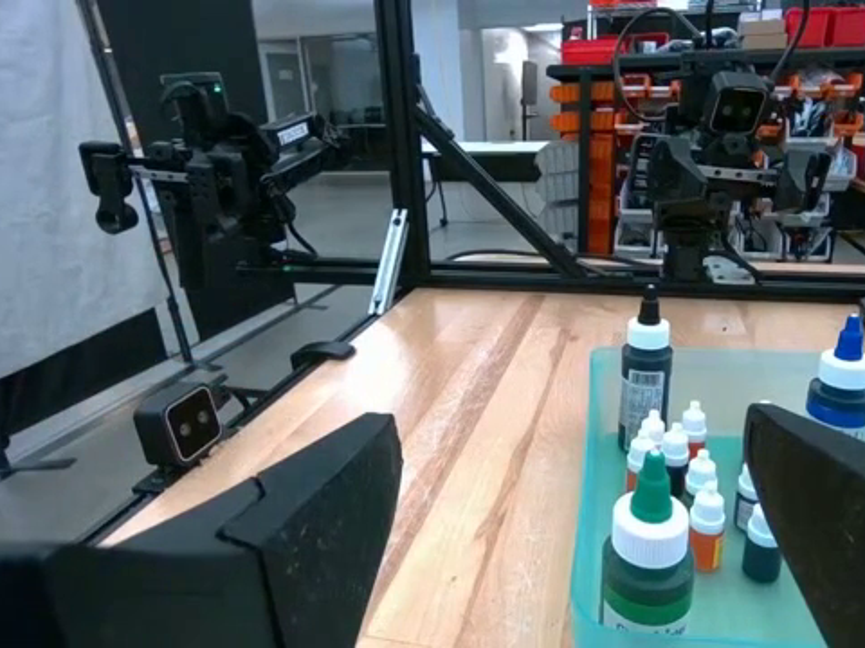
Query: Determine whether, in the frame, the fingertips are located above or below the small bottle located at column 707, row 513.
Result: Above.
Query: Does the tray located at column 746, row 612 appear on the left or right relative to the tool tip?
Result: Right.
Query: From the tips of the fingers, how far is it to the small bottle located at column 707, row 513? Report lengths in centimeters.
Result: ~21.9 cm.
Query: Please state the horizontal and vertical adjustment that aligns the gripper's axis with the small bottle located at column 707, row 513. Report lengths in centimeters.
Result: Right 8.6 cm, then down 13.7 cm.
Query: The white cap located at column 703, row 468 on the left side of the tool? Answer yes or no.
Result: No.
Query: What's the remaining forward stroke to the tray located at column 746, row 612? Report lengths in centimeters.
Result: ~12.0 cm.
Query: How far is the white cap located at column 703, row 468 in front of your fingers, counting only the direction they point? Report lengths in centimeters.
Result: ~18.3 cm.
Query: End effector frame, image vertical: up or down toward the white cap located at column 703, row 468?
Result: Down.
